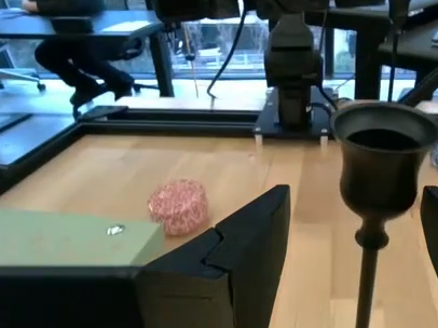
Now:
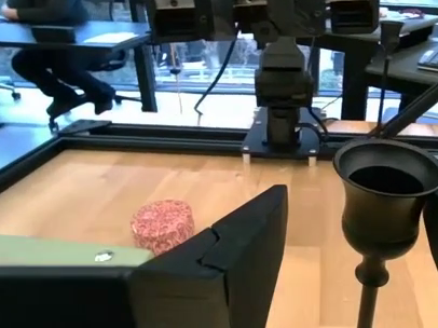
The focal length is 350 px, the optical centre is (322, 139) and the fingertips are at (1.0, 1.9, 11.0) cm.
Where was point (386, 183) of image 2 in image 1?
[383, 144]
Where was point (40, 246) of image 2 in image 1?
[62, 221]
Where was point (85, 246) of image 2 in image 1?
[103, 222]
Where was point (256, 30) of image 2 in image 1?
[260, 7]
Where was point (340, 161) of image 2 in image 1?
[336, 122]
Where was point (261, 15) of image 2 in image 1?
out of view
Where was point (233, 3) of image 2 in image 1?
out of view
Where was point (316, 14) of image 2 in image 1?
out of view
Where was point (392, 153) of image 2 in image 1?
[389, 116]
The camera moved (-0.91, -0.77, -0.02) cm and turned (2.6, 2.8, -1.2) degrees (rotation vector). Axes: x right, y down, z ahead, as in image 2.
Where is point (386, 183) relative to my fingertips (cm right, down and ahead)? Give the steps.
Same point in image 1: (383, 144)
Lens distortion: small
With the camera's turn undone = (383, 144) rotated by (-2.6, -2.8, 1.2) degrees = (365, 161)
Shift in y = 161 − 183 = -22 px
Pixels from centre = 161 − 139 = 22 px
Depth = (focal length × move down − pixels from centre × move ahead) / shift = (350 × (-0.77) − 22 × (-0.02)) / (-22) = (-269.5 − (-0.44)) / (-22) = -269.06 / (-22) = 12.2 cm
Right of the camera = (x − centre x) × depth / focal length = (386 − 322) × 12.2 / 350 = 2.2 cm
Down from the camera = (y − centre y) × depth / focal length = (183 − 139) × 12.2 / 350 = 1.5 cm
From the fingertips = (right, down, depth) − fingertips = (2.2, 1.5, 12.2) − (1.0, 1.9, 11.0) = (1.2, -0.4, 1.2) cm
If I closed now, would that point be between the fingertips? maybe
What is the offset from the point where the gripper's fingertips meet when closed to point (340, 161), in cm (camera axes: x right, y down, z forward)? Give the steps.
Same point in image 1: (336, 122)
Lens distortion: small
With the camera's turn undone = (336, 122) rotated by (-2.6, -2.8, 1.2) degrees = (319, 138)
Shift in y = 138 − 161 = -23 px
Pixels from centre = 138 − 139 = -1 px
Depth = (focal length × move down − pixels from centre × move ahead) / shift = (350 × (-0.77) − (-1) × (-0.02)) / (-23) = (-269.5 − 0.02) / (-23) = -269.52 / (-23) = 11.7 cm
Right of the camera = (x − centre x) × depth / focal length = (340 − 322) × 11.7 / 350 = 0.6 cm
Down from the camera = (y − centre y) × depth / focal length = (161 − 139) × 11.7 / 350 = 0.7 cm
From the fingertips = (right, down, depth) − fingertips = (0.6, 0.7, 11.7) − (1.0, 1.9, 11.0) = (-0.4, -1.2, 0.7) cm
If I closed now, would that point be between the fingertips? maybe
